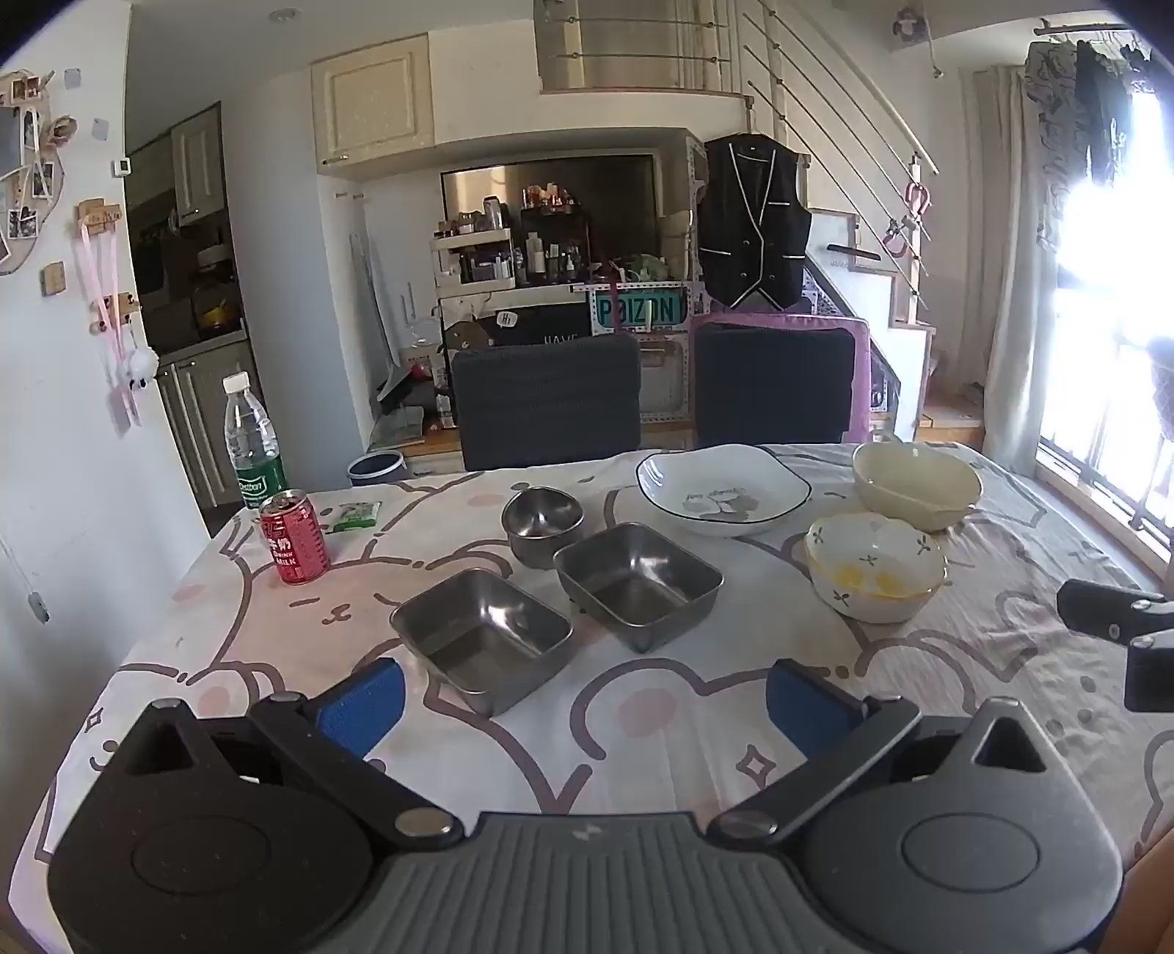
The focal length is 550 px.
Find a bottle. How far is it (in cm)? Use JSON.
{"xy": [250, 439], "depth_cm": 56.4}
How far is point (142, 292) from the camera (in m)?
2.13
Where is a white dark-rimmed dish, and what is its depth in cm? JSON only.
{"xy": [727, 488], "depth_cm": 69.8}
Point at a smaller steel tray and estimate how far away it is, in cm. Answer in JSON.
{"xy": [478, 630], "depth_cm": 49.2}
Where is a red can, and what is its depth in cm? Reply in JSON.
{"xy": [291, 528], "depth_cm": 54.3}
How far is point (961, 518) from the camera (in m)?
0.53
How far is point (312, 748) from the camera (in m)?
0.07
